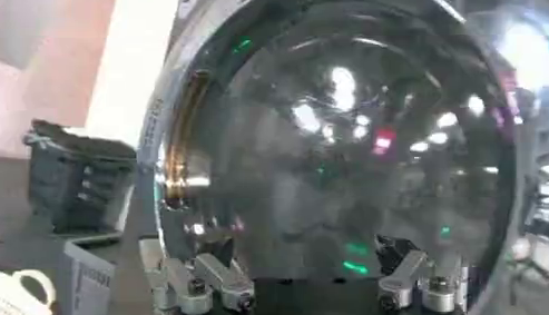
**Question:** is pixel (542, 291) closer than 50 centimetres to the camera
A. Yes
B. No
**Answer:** A

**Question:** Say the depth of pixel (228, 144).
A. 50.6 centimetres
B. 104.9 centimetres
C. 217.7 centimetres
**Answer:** A

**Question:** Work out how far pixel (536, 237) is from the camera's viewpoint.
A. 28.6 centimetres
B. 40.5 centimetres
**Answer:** A

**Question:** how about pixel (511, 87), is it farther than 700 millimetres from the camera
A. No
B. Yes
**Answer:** A

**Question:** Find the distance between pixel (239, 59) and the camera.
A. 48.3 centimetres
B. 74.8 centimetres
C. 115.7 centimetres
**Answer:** A

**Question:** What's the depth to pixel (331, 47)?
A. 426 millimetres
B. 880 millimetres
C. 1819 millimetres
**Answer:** A

